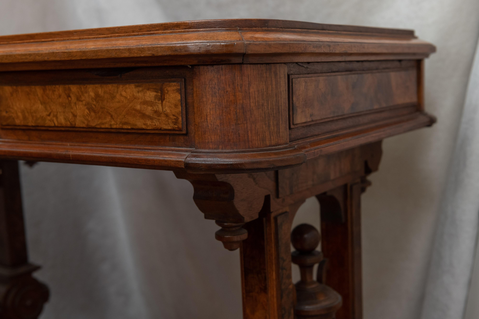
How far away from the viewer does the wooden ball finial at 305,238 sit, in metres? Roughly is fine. Approximately 1.31 m.
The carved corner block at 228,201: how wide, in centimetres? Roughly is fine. Approximately 10 cm.
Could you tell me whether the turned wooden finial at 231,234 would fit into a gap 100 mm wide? Yes.
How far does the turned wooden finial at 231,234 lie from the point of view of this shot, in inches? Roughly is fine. Approximately 44 in.
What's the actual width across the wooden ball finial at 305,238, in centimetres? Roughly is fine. Approximately 5 cm.
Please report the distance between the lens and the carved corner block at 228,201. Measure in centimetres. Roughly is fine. Approximately 109 cm.
